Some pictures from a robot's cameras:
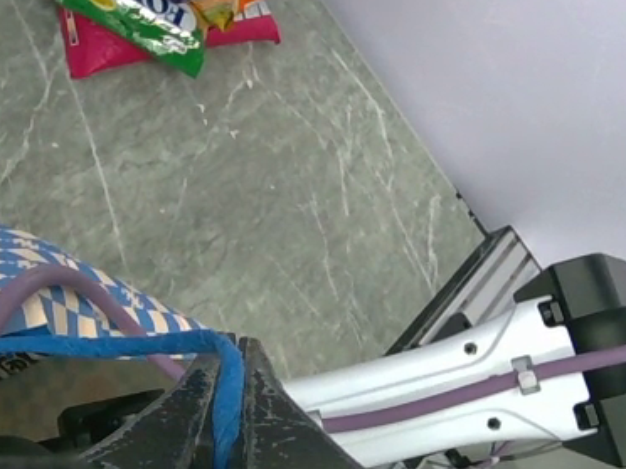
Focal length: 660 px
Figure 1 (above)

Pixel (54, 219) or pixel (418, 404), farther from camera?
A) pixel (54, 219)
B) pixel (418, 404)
A
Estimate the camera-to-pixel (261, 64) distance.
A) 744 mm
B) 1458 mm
A
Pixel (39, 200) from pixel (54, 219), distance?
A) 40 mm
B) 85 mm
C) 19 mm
C
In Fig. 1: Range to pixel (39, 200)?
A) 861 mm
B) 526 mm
B
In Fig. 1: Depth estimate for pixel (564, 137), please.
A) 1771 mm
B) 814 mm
B
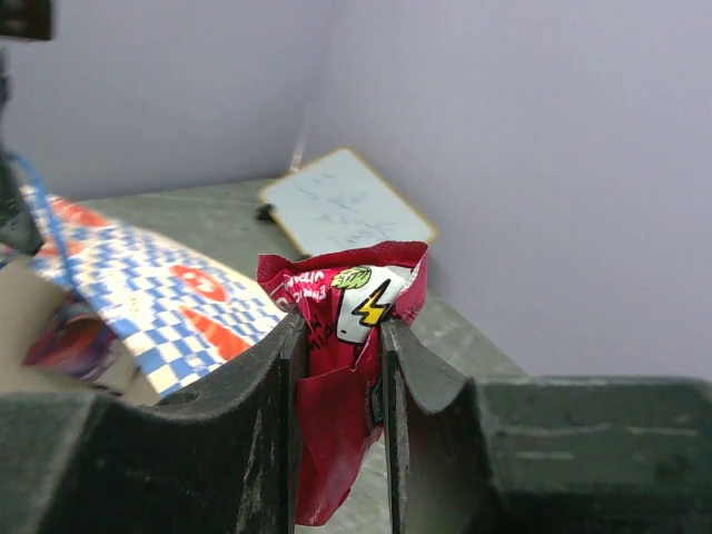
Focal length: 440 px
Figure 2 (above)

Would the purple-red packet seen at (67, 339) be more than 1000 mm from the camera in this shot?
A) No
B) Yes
A
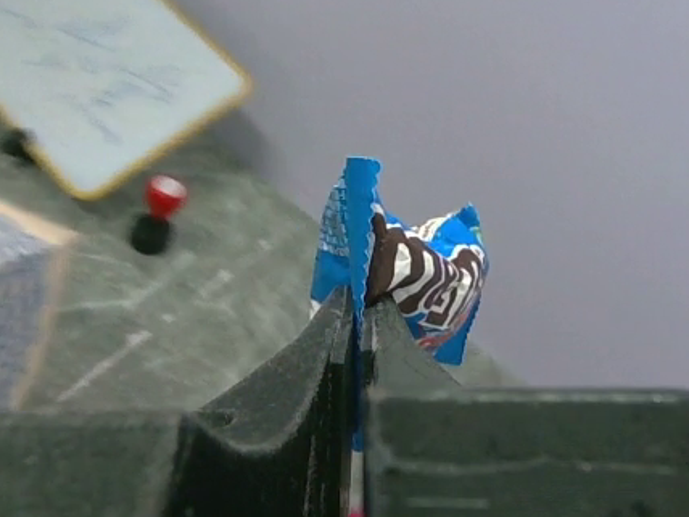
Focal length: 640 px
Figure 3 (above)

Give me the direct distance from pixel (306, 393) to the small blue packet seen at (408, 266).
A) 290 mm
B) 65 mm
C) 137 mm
B
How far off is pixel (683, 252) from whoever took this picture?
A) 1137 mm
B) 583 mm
B
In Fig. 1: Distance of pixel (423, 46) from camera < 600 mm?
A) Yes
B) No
B
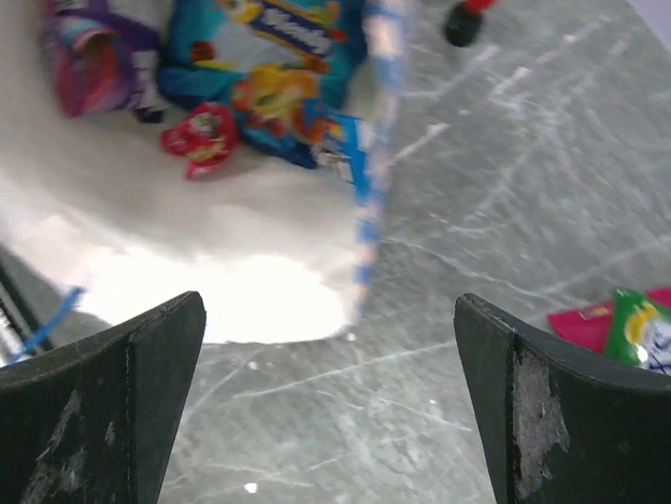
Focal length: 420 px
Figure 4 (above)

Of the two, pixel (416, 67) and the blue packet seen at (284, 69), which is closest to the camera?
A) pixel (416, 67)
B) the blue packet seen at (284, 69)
B
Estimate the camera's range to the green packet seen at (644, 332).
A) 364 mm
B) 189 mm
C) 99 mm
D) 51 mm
A
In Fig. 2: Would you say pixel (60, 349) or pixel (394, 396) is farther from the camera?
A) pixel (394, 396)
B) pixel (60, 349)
B
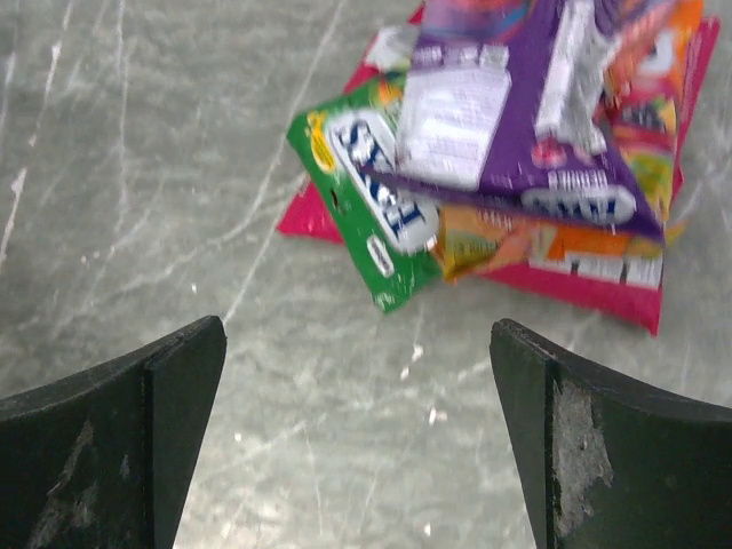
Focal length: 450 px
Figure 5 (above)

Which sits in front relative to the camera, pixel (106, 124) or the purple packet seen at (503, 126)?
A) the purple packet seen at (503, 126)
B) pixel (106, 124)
A
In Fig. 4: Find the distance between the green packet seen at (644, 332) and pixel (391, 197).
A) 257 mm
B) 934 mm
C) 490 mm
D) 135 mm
A
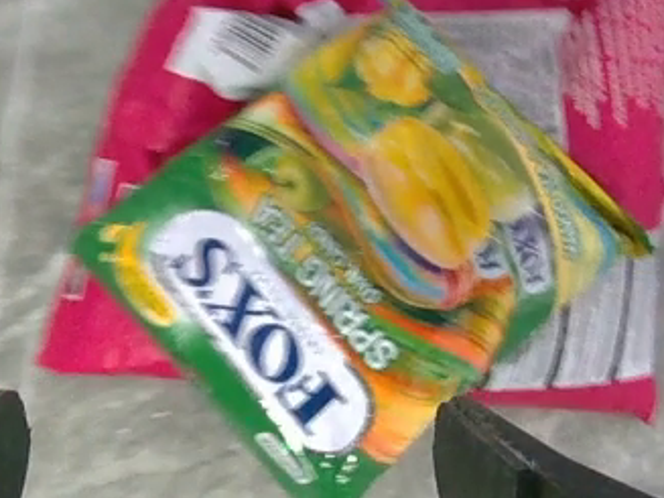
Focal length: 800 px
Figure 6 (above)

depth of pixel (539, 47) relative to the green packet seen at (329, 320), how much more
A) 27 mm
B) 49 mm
B
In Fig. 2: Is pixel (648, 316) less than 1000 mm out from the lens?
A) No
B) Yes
B
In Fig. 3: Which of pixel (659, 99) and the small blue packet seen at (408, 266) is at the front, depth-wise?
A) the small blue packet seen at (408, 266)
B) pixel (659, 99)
A
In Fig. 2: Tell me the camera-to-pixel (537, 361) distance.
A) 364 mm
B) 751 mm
B
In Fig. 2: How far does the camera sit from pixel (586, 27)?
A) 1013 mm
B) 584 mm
B
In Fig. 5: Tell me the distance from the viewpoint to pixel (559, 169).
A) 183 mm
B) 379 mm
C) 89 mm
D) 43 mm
A
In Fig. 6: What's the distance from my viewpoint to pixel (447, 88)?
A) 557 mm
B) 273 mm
B
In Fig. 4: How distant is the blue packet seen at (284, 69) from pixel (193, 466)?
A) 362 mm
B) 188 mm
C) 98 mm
A
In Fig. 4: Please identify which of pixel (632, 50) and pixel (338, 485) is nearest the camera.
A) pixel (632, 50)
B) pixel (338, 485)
B
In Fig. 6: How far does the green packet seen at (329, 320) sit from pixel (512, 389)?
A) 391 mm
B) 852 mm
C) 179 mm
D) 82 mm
D
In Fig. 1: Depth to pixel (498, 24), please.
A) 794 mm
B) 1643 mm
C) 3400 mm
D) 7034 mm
A
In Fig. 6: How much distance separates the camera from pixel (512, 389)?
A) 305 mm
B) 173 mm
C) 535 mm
A
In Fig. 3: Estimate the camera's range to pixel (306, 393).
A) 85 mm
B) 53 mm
A
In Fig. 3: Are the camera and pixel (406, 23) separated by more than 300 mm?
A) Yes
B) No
A
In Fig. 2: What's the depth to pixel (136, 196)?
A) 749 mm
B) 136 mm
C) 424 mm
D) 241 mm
A
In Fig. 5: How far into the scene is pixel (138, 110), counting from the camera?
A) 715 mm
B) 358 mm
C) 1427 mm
B
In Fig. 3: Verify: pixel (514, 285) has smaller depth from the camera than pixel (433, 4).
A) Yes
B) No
B
